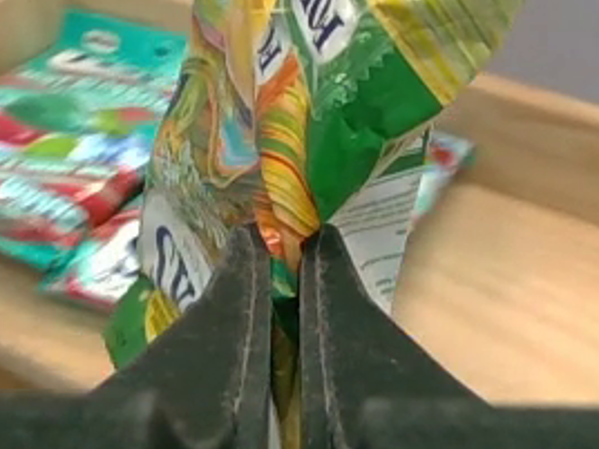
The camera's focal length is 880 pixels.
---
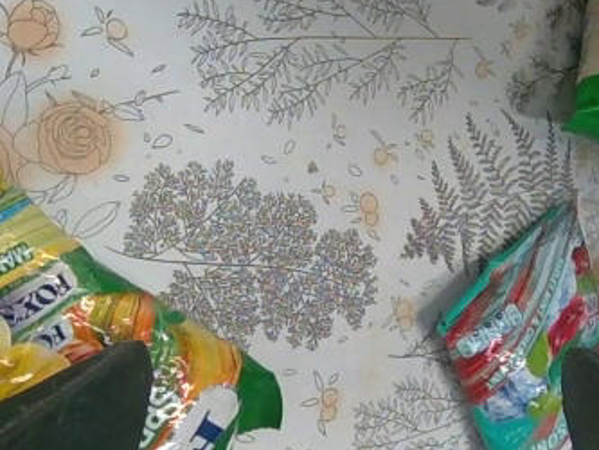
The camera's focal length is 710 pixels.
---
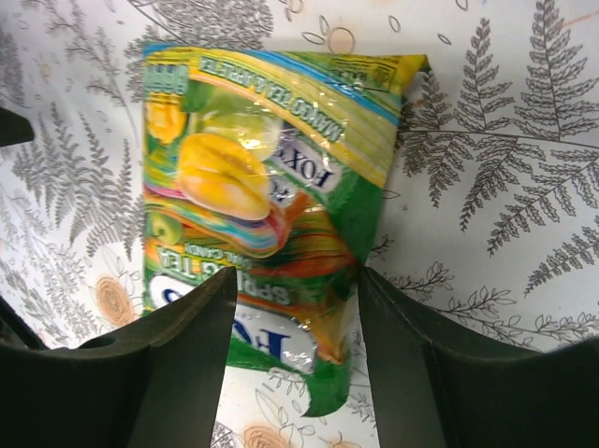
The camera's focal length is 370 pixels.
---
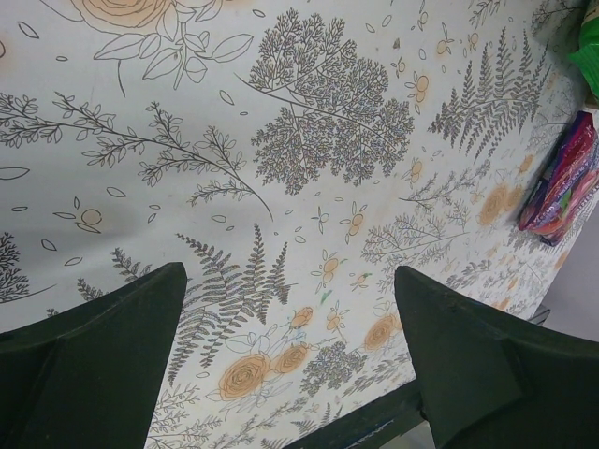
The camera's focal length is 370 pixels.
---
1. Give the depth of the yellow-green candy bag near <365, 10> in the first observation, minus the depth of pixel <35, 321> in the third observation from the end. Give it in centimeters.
-11.0 cm
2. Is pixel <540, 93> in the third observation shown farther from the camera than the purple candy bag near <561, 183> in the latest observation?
no
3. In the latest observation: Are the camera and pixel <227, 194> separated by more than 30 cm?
no
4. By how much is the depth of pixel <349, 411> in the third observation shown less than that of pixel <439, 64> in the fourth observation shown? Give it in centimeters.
5.2 cm
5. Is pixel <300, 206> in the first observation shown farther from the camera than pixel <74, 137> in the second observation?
no
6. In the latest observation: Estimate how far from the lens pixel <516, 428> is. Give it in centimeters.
7.1 cm
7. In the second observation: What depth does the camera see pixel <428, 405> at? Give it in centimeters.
37.6 cm
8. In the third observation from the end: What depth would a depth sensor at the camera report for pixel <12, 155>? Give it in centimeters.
25.4 cm
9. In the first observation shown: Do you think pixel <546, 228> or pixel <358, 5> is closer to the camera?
pixel <358, 5>
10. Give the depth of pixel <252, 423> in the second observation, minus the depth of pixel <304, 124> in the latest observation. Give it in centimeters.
11.3 cm
